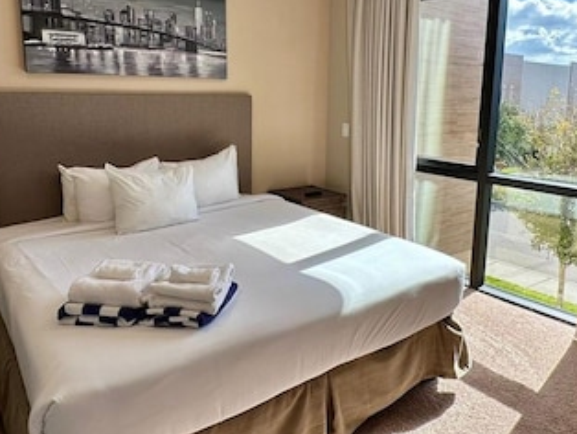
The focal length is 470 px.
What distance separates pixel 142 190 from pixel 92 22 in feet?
3.62

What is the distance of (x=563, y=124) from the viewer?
278 centimetres

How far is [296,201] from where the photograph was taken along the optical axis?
145 inches

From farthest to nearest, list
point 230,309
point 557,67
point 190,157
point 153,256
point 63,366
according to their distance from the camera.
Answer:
point 190,157, point 557,67, point 153,256, point 230,309, point 63,366

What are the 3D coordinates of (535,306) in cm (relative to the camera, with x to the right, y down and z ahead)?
(162, 56, 314)

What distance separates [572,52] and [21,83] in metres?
3.24

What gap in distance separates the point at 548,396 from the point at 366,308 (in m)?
1.11

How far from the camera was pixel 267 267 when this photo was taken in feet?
7.00

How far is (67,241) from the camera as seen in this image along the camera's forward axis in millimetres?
2447

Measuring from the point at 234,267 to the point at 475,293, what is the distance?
1.99 metres

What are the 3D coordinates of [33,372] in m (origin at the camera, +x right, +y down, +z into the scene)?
(-0.74, 0.44, 1.45)

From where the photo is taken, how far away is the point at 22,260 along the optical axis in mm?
2176

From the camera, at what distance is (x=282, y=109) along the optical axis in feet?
12.6

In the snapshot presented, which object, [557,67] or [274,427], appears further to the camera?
[557,67]

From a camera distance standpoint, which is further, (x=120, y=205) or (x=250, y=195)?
(x=250, y=195)

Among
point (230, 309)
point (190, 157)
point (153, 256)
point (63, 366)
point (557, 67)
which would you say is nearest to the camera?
point (63, 366)

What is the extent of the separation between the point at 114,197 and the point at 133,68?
36.1 inches

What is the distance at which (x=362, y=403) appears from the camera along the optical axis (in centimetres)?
201

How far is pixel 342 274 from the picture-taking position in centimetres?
203

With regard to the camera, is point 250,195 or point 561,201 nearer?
point 561,201

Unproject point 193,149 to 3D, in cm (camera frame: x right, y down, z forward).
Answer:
(-67, -50, 335)

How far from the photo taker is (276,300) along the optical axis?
1809mm

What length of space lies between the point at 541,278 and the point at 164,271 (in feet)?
8.26
